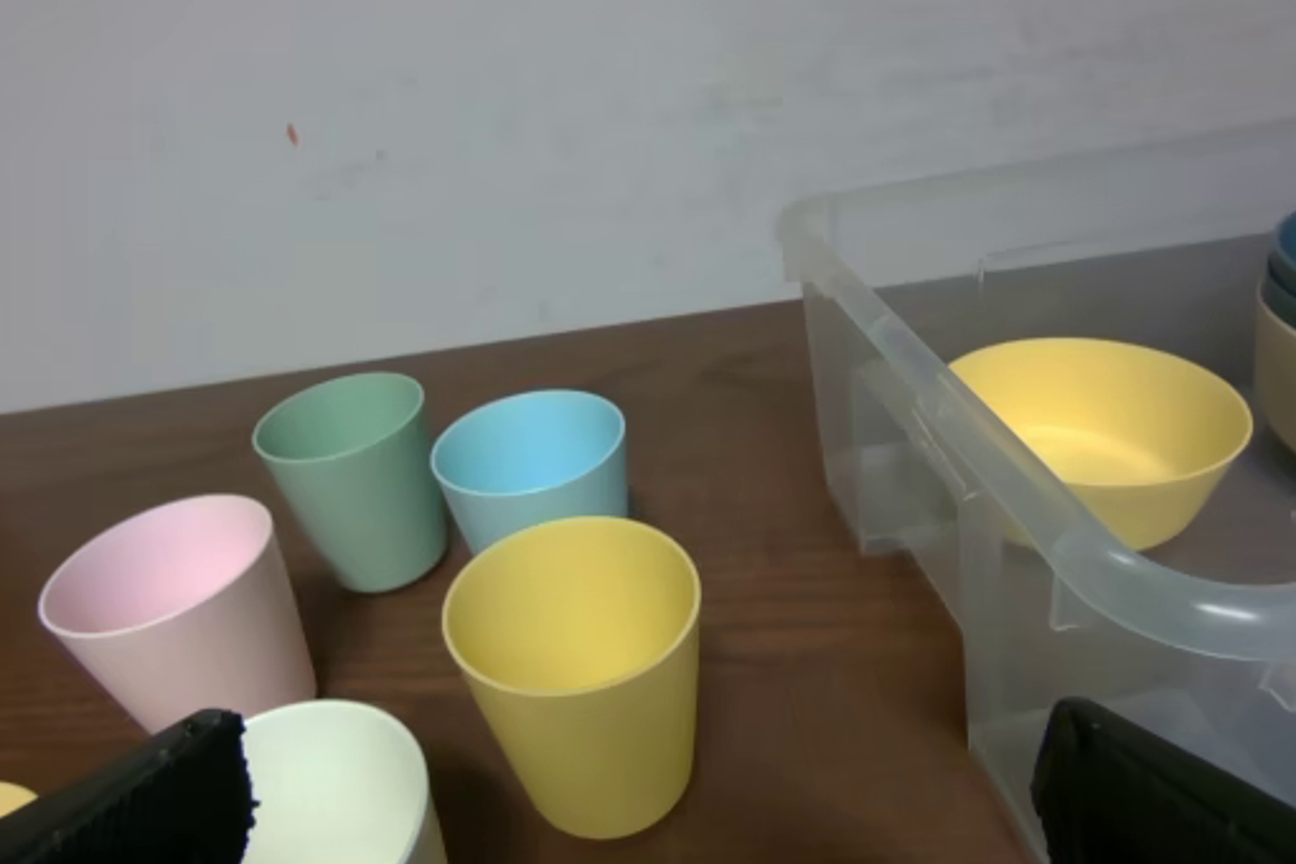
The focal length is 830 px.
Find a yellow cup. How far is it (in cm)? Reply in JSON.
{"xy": [573, 606], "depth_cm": 28.5}
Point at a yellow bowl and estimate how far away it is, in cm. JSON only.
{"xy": [1119, 412], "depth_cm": 36.6}
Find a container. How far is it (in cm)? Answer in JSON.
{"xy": [1243, 634], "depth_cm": 14.1}
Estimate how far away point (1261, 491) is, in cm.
35.3
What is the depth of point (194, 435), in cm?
55.4
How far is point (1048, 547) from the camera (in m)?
0.162
